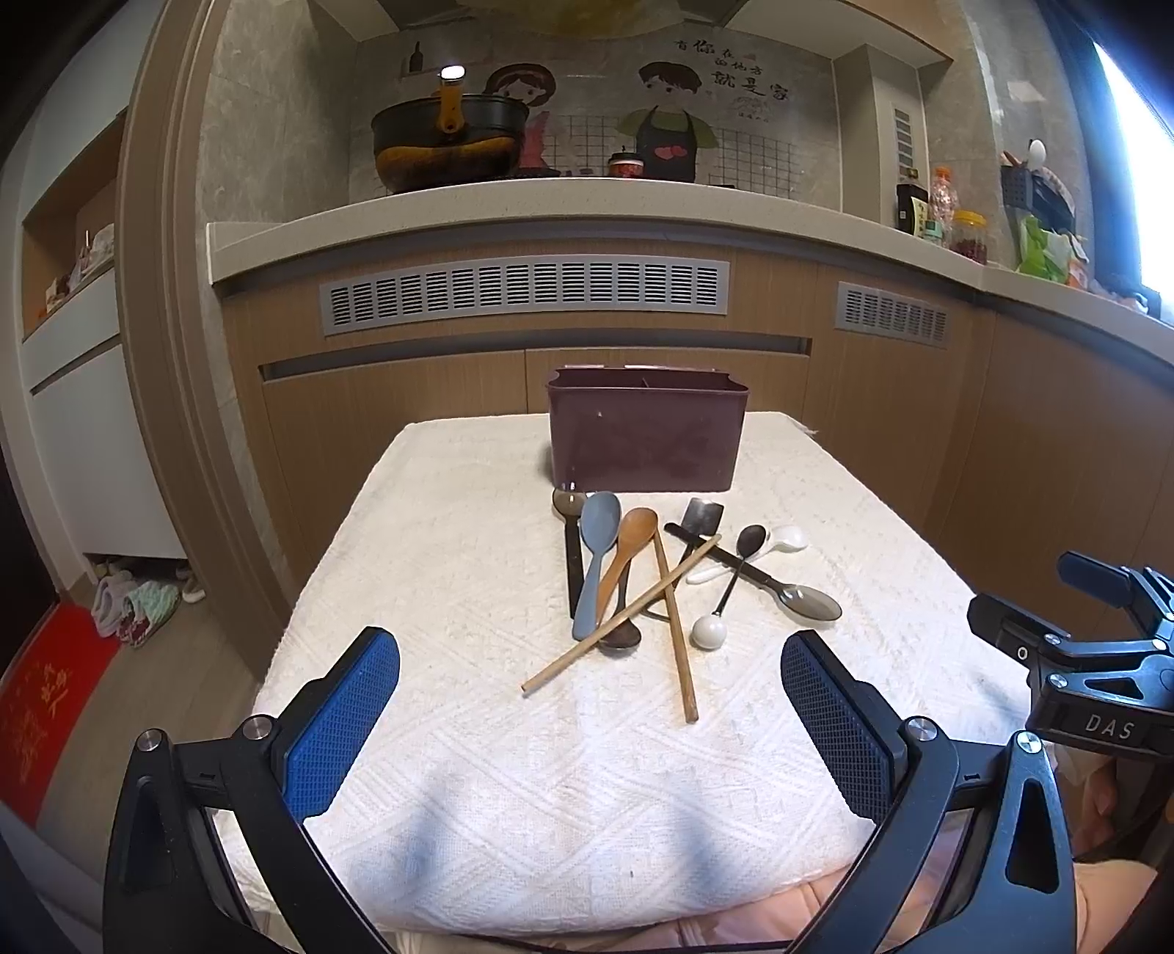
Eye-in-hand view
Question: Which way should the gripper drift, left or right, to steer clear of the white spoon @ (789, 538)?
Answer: left

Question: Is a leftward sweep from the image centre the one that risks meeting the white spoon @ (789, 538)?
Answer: no

